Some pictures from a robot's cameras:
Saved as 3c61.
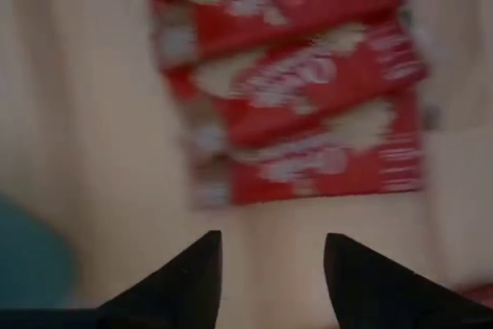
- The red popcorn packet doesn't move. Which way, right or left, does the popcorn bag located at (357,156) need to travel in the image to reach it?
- left
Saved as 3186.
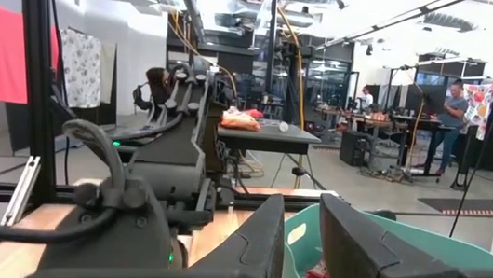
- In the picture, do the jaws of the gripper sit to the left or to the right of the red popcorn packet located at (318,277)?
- left
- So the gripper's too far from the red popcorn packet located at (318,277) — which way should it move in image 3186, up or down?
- down
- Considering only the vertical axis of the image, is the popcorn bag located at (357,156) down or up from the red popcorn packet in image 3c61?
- down
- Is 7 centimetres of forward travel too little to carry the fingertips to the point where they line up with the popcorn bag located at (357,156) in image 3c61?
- yes
